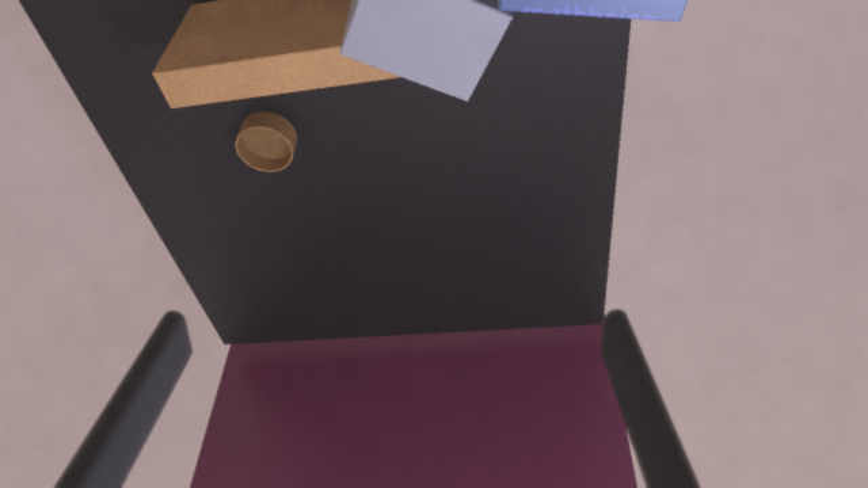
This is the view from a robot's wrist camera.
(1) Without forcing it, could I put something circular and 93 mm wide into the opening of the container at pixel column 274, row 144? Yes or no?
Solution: no
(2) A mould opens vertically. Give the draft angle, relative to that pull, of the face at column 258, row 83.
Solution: ~90°
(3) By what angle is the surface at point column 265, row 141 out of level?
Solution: ~0°
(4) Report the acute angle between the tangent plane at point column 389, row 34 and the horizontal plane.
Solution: ~0°
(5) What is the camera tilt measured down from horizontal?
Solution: ~44°
